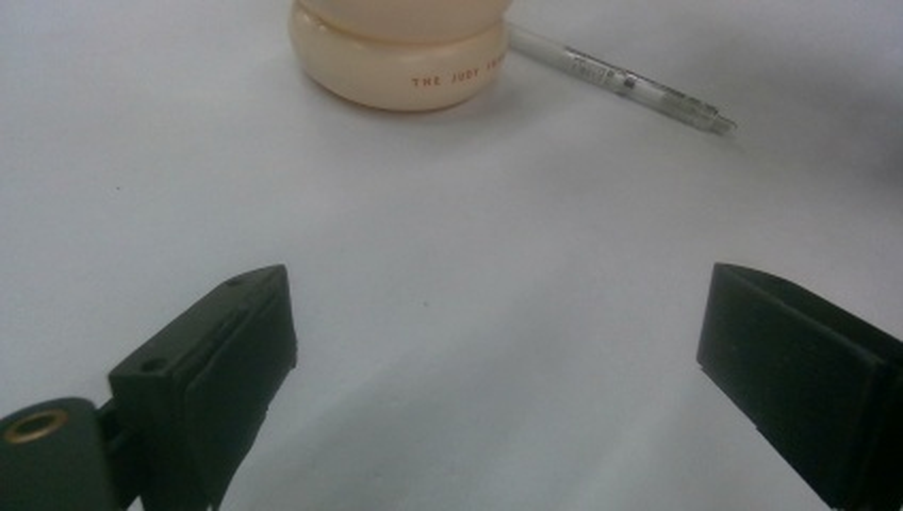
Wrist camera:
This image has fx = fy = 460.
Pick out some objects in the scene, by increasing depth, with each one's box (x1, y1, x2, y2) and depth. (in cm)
cream round container: [290, 2, 507, 111]; 19.0 cm
clear plastic pen: [507, 23, 737, 134]; 23.1 cm

